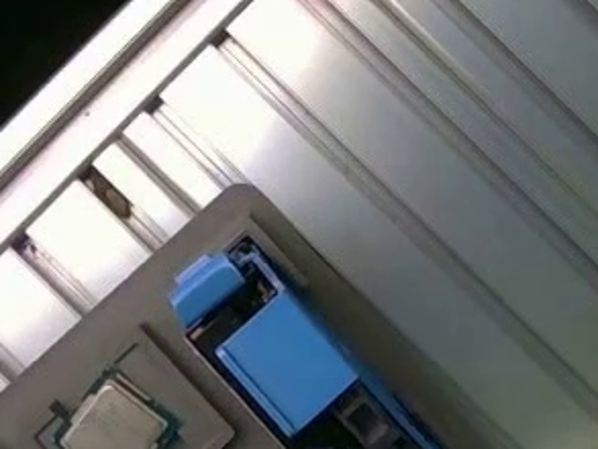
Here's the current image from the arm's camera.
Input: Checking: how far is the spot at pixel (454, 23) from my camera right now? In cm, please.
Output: about 34 cm
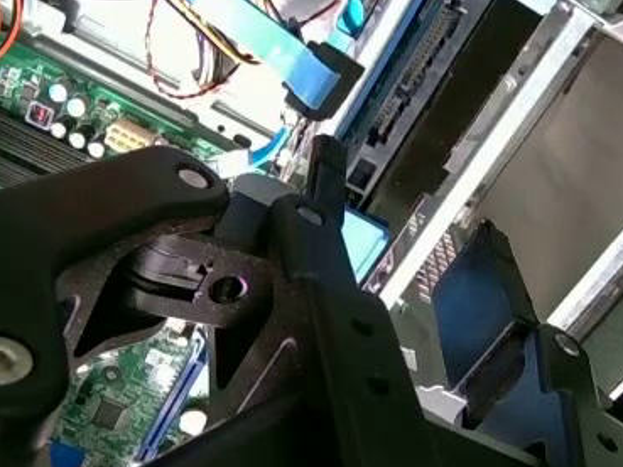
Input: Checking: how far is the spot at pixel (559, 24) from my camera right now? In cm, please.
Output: about 16 cm
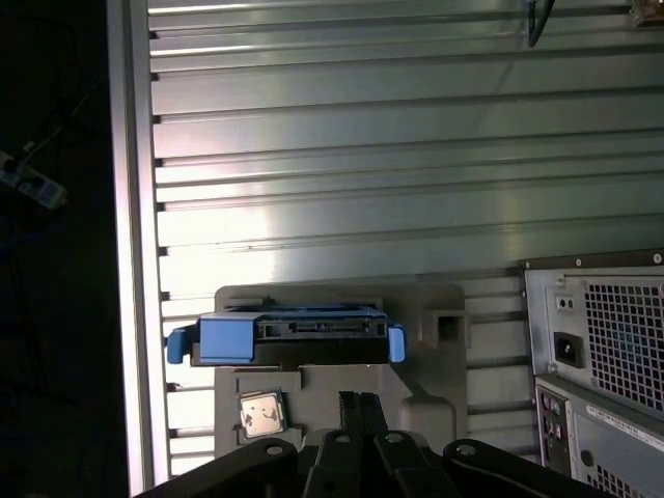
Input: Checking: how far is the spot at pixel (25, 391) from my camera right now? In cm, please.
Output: about 112 cm
